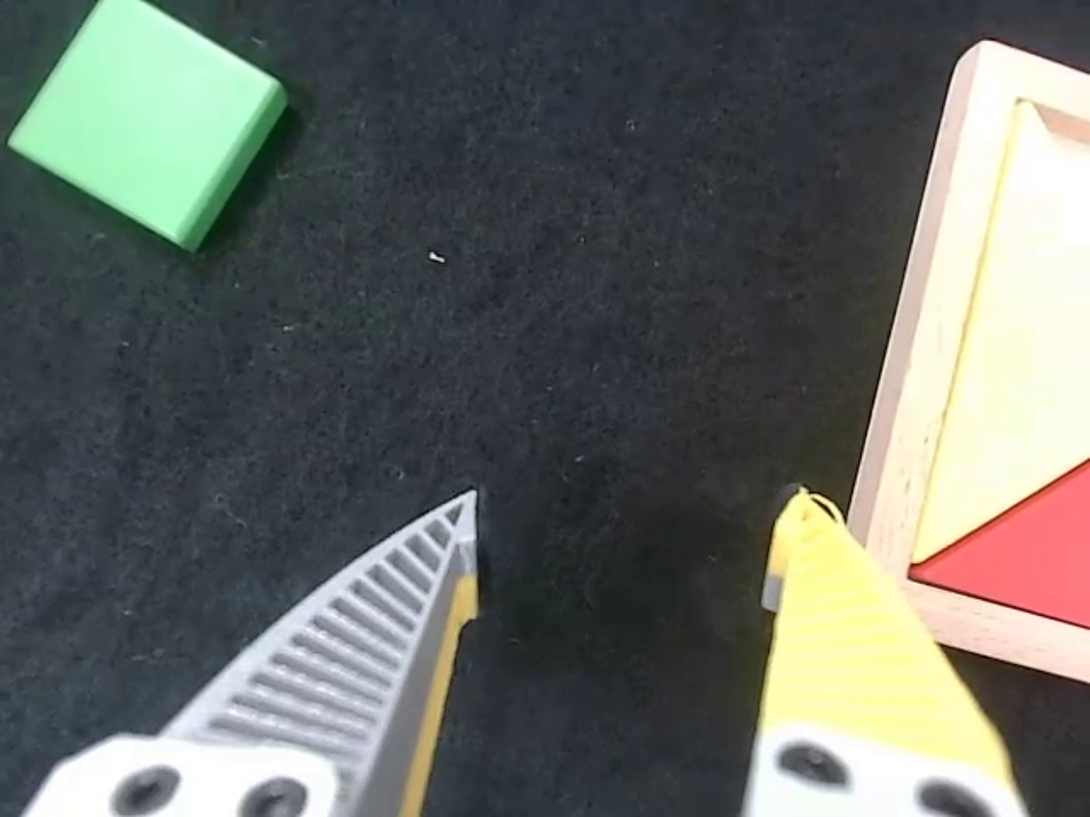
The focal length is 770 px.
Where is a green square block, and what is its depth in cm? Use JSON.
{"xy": [150, 116], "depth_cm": 14.3}
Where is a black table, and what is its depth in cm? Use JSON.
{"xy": [596, 256], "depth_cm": 15.6}
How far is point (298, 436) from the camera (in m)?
0.148
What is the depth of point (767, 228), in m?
0.160
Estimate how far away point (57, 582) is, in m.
0.143
